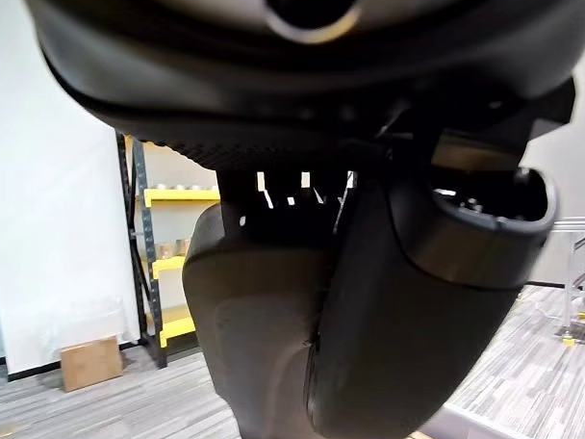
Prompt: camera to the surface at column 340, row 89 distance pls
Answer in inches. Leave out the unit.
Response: 2.4

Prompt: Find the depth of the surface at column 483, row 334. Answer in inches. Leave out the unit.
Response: 3.1

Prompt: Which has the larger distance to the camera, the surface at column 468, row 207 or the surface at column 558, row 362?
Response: surface at column 558, row 362

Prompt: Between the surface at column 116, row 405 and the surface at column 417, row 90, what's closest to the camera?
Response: surface at column 417, row 90

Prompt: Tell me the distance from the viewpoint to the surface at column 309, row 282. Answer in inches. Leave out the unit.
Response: 5.3

